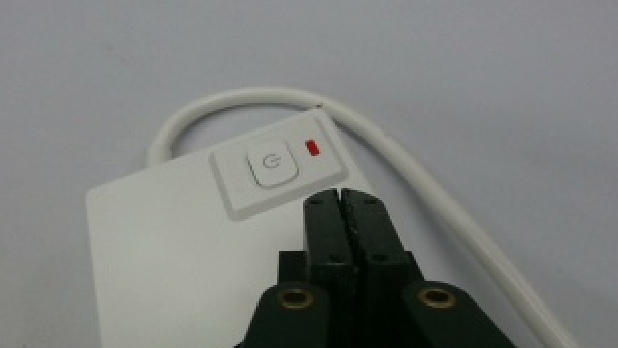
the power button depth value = 13.9 cm
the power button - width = 1.3 cm
